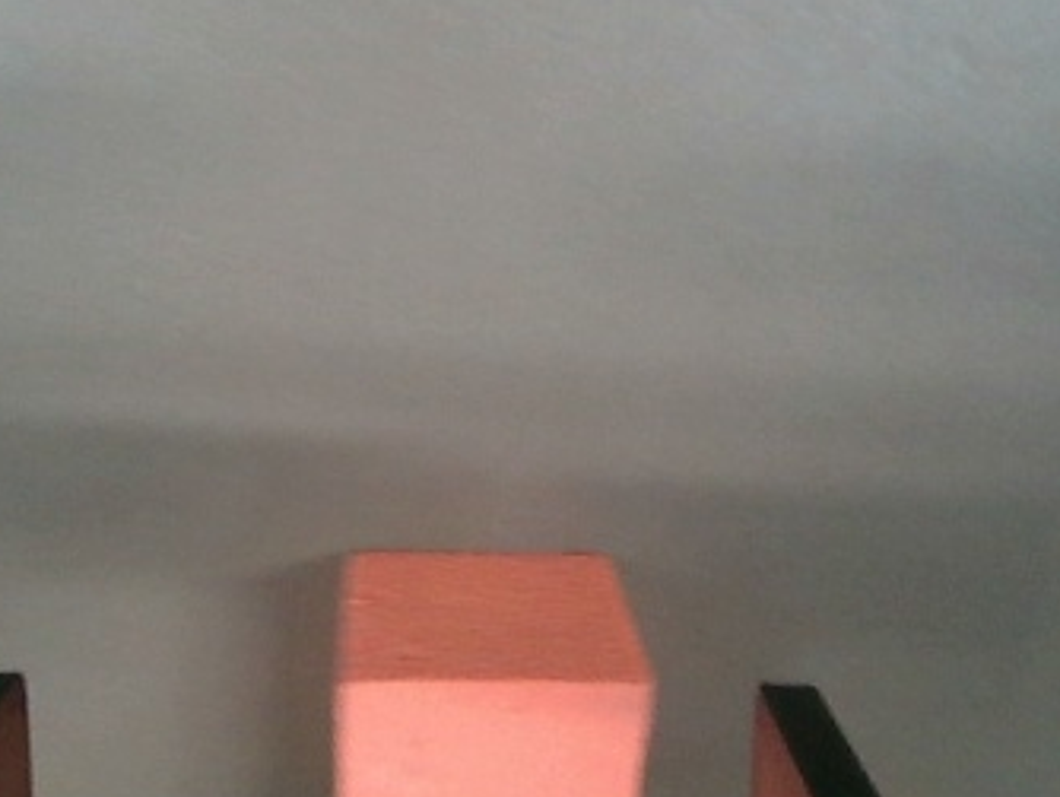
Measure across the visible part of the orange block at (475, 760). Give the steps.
Actual span ≈ 6.0 cm
Edges: (333, 756), (647, 765)
Span in pixels = √((647 − 333)² + (765 − 756)²) = 314 px
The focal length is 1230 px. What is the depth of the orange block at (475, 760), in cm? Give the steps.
Depth = focal length × actual span / span in pixels = 1230 × 6.0 / 314 = 23.5 cm
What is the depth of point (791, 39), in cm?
26.3
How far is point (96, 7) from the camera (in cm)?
25.7
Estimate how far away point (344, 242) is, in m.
0.268
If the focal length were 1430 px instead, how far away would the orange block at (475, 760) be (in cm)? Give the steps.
Depth = focal length × actual span / span in pixels = 1430 × 6.0 / 314 = 27.3 cm
